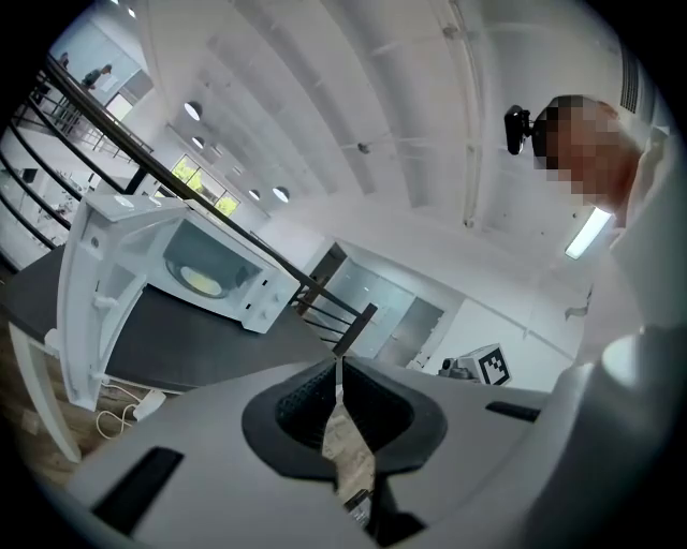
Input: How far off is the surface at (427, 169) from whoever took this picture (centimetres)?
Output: Roughly 249.0 centimetres.
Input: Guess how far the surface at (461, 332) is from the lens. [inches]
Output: The surface at (461, 332) sits about 82.7 inches away.
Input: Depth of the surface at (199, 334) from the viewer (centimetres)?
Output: I'd say 34.5 centimetres.
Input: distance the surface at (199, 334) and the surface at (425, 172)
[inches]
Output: That's roughly 143.6 inches.
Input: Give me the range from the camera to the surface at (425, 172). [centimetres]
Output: The surface at (425, 172) sits about 255.8 centimetres away.
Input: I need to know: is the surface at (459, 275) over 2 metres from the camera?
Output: Yes
